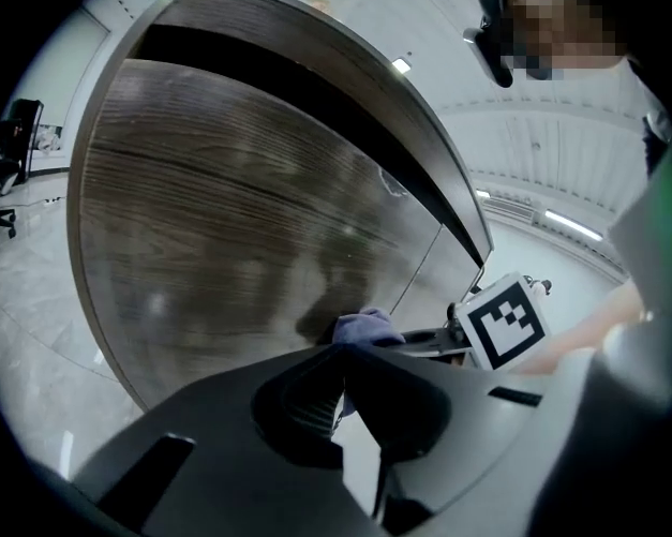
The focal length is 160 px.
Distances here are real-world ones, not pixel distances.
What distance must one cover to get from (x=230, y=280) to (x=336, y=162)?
121 mm

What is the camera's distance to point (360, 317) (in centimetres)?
17.9

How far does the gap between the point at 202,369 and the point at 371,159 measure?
10.83 inches

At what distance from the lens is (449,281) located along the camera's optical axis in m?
0.318

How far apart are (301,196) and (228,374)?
0.387 feet

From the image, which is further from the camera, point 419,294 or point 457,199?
point 419,294

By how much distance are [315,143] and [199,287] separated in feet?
0.450

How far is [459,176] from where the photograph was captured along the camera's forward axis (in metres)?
0.175

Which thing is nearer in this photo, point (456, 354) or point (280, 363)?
point (280, 363)

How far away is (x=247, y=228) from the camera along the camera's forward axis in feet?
0.340

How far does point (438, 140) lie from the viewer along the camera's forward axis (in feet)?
0.441

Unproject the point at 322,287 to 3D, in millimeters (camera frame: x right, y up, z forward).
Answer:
(-14, -19, 160)

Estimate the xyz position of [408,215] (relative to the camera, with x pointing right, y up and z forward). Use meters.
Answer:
(0.082, 0.060, 0.170)

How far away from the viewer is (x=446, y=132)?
132 millimetres

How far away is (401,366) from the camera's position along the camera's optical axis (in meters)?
0.068

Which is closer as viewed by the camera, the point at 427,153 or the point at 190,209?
the point at 190,209

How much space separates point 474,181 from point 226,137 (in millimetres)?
4415

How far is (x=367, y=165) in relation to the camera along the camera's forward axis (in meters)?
0.120

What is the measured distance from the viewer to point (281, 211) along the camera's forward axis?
10.9 cm

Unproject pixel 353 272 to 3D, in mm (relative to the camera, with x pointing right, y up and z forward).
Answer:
(18, -5, 170)

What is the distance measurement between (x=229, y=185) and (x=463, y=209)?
0.305 meters

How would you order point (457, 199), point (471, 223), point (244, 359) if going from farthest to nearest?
point (471, 223) > point (457, 199) > point (244, 359)

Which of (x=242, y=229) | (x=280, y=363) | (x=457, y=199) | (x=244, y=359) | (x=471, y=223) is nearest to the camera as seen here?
(x=280, y=363)
